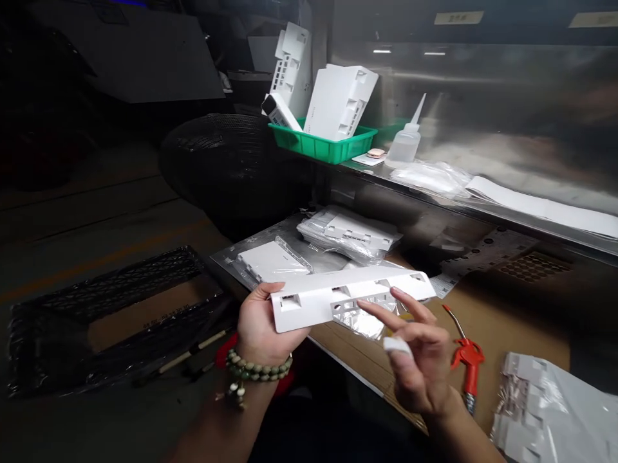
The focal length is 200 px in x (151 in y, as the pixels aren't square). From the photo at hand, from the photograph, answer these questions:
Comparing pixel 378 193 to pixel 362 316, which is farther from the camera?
pixel 378 193

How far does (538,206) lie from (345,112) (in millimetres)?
480

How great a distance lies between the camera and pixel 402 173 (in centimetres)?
43.8

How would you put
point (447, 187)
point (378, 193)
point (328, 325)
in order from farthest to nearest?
point (378, 193) > point (328, 325) > point (447, 187)

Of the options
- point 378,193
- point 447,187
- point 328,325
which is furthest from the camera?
point 378,193

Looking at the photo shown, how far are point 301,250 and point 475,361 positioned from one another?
655 mm

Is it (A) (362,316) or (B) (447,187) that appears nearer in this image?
(B) (447,187)

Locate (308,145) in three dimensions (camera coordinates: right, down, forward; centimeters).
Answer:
(0.0, -28.7, 51.6)

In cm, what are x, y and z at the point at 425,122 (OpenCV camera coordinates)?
(28.6, -35.4, 45.9)

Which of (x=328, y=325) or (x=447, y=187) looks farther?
(x=328, y=325)

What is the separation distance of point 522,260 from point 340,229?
52.8 cm

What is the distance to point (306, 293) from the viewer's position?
0.248m

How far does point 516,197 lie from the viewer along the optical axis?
35.5 cm

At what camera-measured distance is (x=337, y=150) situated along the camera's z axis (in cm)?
47.8

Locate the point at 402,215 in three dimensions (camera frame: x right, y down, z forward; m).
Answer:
(0.369, -0.081, 0.750)

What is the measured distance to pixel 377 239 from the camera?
0.632 meters

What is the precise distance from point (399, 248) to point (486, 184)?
0.409m

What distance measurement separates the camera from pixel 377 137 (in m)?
0.566

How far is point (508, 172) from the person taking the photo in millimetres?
384

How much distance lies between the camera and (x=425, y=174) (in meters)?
0.426

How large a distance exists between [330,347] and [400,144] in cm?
68.3

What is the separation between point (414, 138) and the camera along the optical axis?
0.431m

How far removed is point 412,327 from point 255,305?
0.568ft
